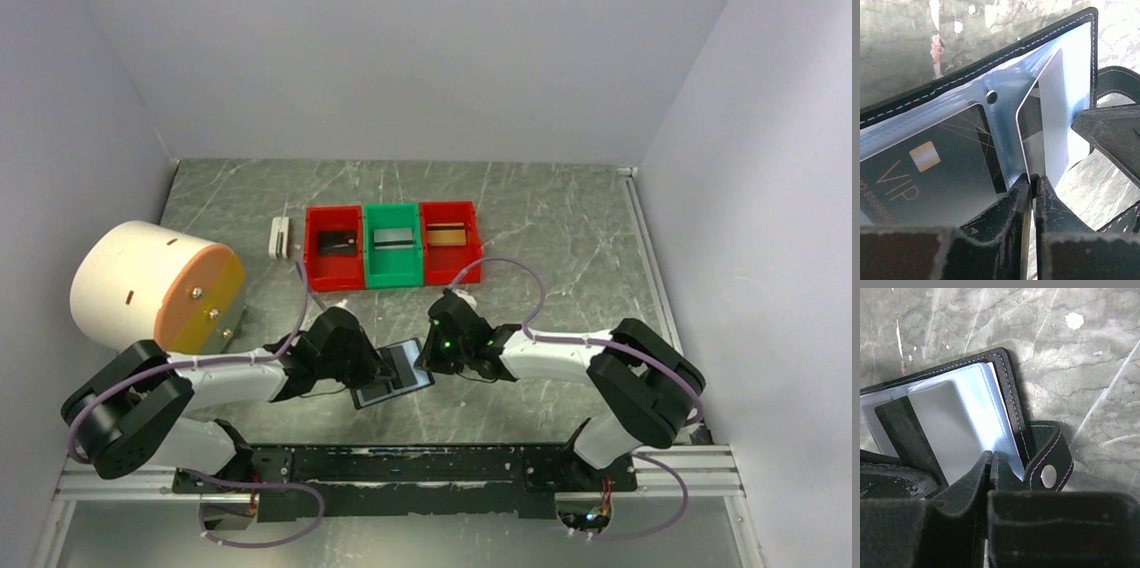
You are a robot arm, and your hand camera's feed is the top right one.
For this image, determine the depth of the grey credit card @ [1055, 113]. A rough figure will do. Reply in plain English.
=> The camera is 152 millimeters from the grey credit card @ [1055, 113].
Measure how far the grey credit card @ [1055, 113] and the spot at pixel [990, 69] are from each other. A rough figure will do. Reply in plain English.
=> Approximately 50 millimeters.
Distance of the spot at pixel [988, 213] from the lens? A rough figure will do. Reply in plain English.
=> About 93 millimeters.
Checking: how far is the spot at pixel [1067, 167] from my camera right now? A rough figure will do. Reply in plain English.
=> Approximately 183 millimeters.
